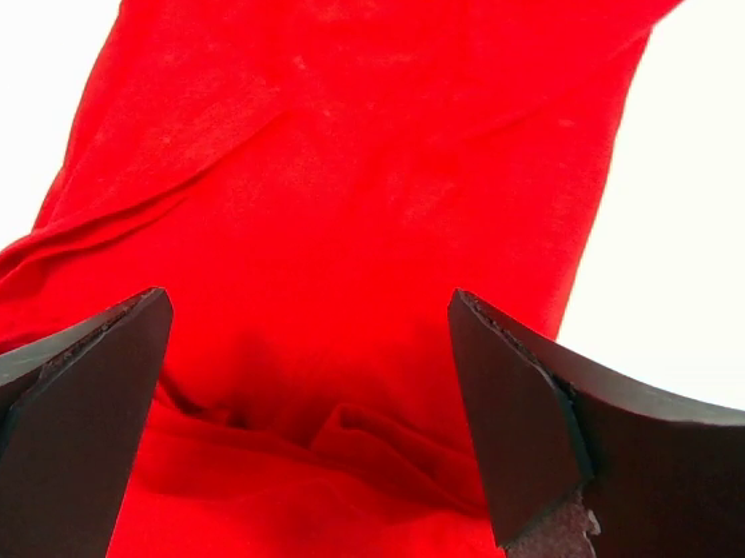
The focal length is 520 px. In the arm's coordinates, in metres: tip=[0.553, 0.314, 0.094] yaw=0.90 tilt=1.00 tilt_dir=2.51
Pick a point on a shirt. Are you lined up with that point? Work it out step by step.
Shirt: pixel (343, 184)
Going straight down, the gripper lands at: (325, 303)
Error right in the picture ≈ 0.008 m
Error up in the picture ≈ 0.048 m
Picture right, in the arm's axes = (cos(yaw), sin(yaw)) = (cos(0.90), sin(0.90)) = (0.622, 0.783)
Picture up, in the arm's axes = (-sin(yaw), cos(yaw)) = (-0.783, 0.622)
Move = error right · picture right + error up · picture up = 0.008 · (0.622, 0.783) + 0.048 · (-0.783, 0.622) = (-0.033, 0.036) m
Target = tip + move = (0.553, 0.314) + (-0.033, 0.036) = (0.520, 0.350) m
Distance to move = √((-0.033)² + 0.036²) = 0.049 m
Lined up (within 0.02 m)? 0.049 ≥ 0.02, so no
